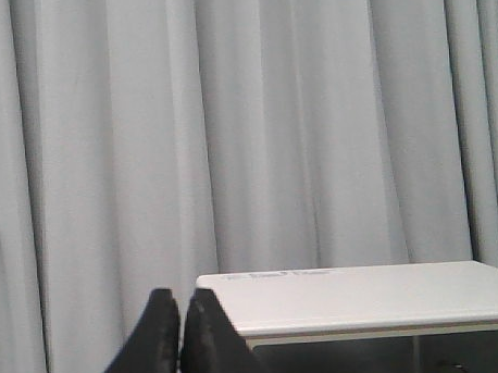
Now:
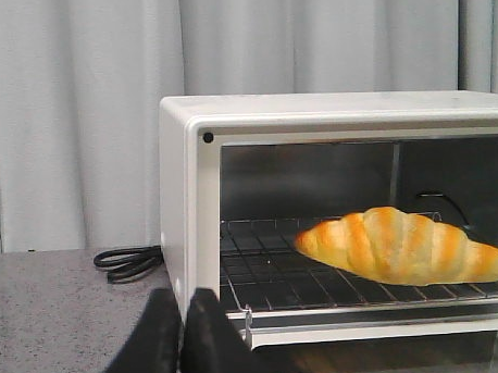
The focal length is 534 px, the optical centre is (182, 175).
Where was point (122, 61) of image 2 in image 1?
[161, 231]
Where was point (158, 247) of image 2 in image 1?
out of view
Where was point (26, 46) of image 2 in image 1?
[79, 224]
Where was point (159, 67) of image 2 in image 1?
[194, 238]
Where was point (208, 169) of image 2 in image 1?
hidden
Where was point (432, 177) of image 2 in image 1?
[450, 347]
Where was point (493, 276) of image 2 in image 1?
out of view
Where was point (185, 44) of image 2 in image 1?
[216, 213]
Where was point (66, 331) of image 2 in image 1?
out of view
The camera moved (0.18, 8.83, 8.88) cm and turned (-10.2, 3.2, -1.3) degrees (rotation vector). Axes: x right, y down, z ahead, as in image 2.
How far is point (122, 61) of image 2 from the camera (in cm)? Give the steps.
In image 1: (161, 231)
Lens distortion: small
Corrected for the turn = (161, 231) rotated by (10.2, -3.2, 1.3) degrees = (131, 135)
Disparity in y = 135 − 61 = 74 px
Pixels from centre = 135 − 175 = -40 px
Depth = (focal length × move down − pixels from centre × move ahead) ÷ disparity = (534 × 8.83 − (-40) × 8.88) ÷ 74 = (4715.22 − (-355.2)) ÷ 74 = 5070.42 ÷ 74 = 68.5 cm
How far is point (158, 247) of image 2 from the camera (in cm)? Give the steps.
In image 1: out of view, so can't triangulate
Depth ≈ 65.9 cm
